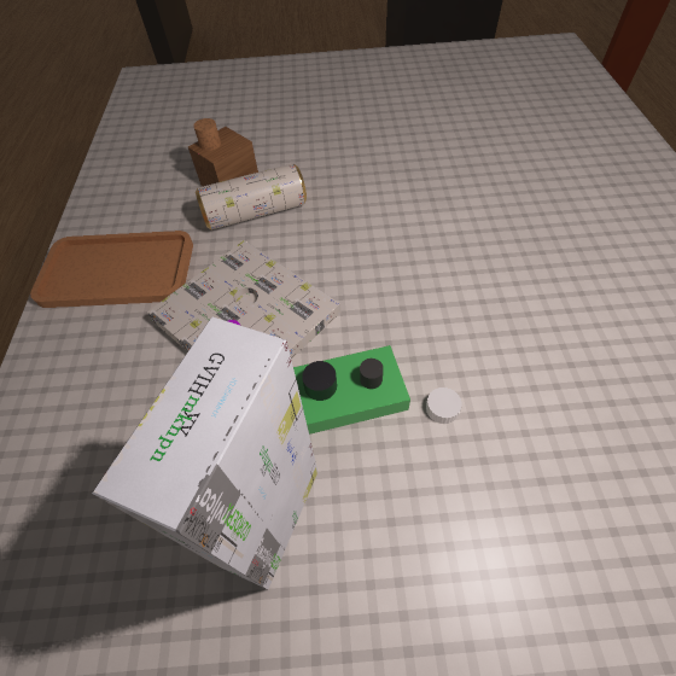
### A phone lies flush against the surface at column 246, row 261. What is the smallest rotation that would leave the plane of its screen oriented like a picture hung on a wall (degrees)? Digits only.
90

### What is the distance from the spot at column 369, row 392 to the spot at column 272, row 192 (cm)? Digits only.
29.6

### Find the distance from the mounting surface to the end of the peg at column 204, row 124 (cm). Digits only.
2.7

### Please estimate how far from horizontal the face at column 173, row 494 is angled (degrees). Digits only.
0

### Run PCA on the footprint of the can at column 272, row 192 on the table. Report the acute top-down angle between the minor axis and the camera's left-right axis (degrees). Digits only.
73

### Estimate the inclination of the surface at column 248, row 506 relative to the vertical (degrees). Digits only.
0

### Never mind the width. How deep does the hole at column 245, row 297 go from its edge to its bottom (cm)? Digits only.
1.0

